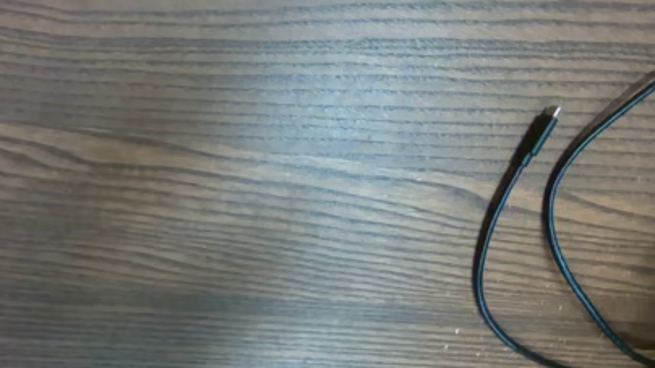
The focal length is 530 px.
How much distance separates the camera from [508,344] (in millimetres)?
288

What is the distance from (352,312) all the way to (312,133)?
0.310 ft

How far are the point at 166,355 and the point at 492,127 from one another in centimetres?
20.4

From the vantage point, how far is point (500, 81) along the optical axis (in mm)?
278

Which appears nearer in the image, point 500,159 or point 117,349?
point 117,349

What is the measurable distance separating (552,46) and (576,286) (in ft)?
0.440

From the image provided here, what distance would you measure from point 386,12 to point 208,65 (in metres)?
0.090

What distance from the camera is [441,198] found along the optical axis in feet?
0.907

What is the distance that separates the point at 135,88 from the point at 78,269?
88mm

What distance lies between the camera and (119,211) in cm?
25.1

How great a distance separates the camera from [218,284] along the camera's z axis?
26.0 cm

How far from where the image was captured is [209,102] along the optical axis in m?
0.255

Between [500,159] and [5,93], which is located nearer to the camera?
[5,93]

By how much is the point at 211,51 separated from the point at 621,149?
22.9 cm

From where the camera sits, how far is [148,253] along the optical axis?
0.254 meters

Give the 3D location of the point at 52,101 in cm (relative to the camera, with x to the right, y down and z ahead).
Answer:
(-12.1, -3.6, 24.4)

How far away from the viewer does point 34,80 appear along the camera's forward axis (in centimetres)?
24.2

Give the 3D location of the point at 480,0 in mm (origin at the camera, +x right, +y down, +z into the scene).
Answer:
(79, -94, 273)

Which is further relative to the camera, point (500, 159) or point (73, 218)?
point (500, 159)

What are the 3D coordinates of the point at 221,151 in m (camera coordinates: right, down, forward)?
(-0.050, -0.015, 0.257)

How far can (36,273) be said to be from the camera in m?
0.247
